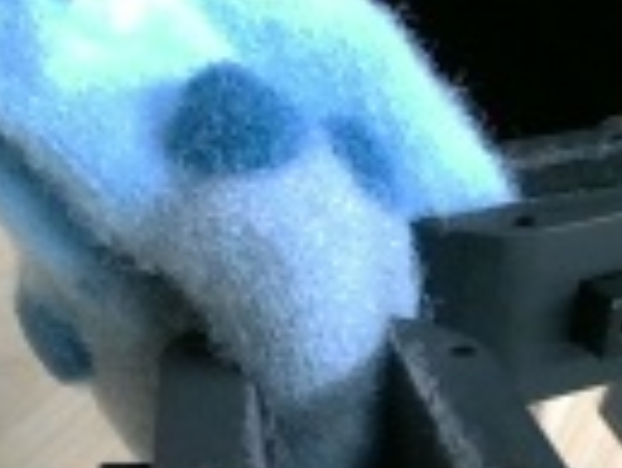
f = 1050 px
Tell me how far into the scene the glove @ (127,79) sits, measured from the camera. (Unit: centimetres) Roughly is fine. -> 10 centimeters
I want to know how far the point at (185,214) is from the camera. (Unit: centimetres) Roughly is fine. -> 9 centimeters
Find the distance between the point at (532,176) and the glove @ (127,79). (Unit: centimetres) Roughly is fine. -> 7 centimeters
